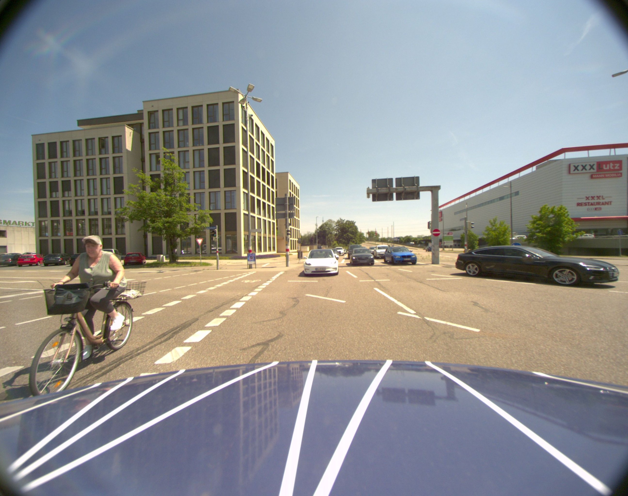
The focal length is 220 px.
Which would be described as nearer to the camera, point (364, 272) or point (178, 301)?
point (178, 301)

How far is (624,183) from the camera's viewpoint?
211 feet

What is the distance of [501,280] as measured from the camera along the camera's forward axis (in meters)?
9.56

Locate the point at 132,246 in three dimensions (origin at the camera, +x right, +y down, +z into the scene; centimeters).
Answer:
(-3187, -68, 3838)

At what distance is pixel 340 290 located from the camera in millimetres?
8387

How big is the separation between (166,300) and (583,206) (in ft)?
344

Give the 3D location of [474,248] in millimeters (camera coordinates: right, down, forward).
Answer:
(41612, -446, 57457)

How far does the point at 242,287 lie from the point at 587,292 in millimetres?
12093

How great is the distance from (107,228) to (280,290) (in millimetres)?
46960

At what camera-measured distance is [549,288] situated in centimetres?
768

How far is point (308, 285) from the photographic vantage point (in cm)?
950

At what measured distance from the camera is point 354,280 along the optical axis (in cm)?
1059

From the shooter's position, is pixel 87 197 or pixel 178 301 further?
pixel 87 197

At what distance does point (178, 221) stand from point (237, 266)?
287 inches

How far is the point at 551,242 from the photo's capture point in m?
33.7

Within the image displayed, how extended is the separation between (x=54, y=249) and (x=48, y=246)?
5.41ft

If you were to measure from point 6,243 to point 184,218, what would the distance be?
61.3m

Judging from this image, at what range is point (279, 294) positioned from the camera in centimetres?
778

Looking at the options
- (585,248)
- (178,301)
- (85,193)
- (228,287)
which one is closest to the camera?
(178,301)

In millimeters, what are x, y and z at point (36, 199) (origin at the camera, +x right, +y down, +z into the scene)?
(-51481, -9335, 40747)

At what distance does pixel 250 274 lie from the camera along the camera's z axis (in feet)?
47.8

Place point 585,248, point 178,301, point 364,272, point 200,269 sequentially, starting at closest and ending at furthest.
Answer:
point 178,301 → point 364,272 → point 200,269 → point 585,248
